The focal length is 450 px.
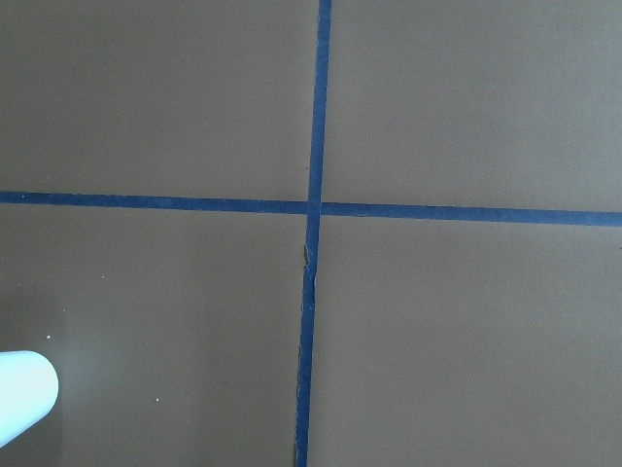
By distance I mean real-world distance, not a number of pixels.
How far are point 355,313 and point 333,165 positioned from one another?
115 millimetres

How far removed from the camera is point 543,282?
330 millimetres

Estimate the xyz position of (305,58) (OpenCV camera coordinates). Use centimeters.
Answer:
(-0.5, -13.8, 35.7)

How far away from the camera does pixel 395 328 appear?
33.9cm

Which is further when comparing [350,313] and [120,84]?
[120,84]

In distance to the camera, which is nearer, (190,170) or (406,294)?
(406,294)

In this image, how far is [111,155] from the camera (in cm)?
37.0

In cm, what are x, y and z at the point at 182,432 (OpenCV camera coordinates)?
(-10.2, 15.7, 35.2)

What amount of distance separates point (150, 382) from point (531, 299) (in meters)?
0.30

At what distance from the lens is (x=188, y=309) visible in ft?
1.17

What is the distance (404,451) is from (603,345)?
0.16 meters

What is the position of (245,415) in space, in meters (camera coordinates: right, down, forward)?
(-0.052, 0.142, 0.347)

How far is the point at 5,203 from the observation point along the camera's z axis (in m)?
0.38

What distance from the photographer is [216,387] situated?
35.1cm

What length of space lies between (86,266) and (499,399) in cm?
33.7

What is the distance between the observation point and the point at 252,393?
1.141 feet

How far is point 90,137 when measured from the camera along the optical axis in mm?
373

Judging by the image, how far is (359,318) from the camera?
342mm

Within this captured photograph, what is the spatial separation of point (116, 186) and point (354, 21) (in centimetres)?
23.3

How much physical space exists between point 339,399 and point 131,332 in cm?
17.3

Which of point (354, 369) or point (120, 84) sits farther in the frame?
point (120, 84)
